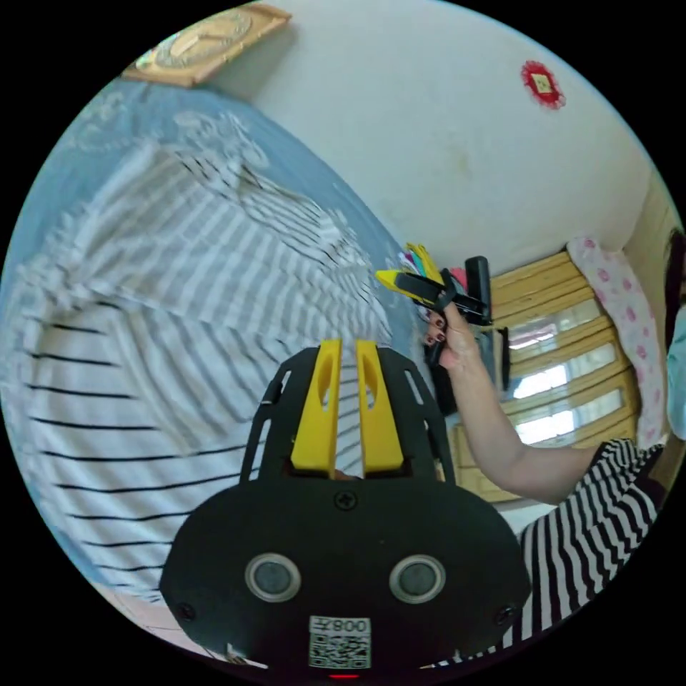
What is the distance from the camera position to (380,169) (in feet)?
2.417

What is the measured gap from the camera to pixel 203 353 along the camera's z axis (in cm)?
18.1

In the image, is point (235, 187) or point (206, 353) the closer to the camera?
point (206, 353)

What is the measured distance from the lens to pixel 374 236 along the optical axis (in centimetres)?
84.3

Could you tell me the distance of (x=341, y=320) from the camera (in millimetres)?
413

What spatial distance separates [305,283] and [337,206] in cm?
46.6

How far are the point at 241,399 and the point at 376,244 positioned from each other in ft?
2.774

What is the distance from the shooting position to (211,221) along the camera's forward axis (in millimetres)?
222

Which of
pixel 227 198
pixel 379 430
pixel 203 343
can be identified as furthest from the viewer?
pixel 227 198

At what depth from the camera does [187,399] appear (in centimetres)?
15.6

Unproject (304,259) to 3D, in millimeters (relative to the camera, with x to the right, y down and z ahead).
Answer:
(-86, -173, 369)

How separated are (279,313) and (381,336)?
314 mm

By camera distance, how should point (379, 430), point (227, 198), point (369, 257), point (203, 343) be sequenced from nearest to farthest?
point (379, 430) → point (203, 343) → point (227, 198) → point (369, 257)

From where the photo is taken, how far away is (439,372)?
87.7 cm

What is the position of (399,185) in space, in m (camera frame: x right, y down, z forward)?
(0.273, -0.841, 0.826)

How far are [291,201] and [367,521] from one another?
1.851 ft

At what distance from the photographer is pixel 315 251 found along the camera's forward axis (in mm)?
429

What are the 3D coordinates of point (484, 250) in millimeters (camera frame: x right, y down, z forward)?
(1134, -796, 1322)

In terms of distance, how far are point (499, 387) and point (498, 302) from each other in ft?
3.396

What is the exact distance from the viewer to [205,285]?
19.8 cm

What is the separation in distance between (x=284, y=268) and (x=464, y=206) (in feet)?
4.201

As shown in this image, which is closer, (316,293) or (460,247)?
(316,293)
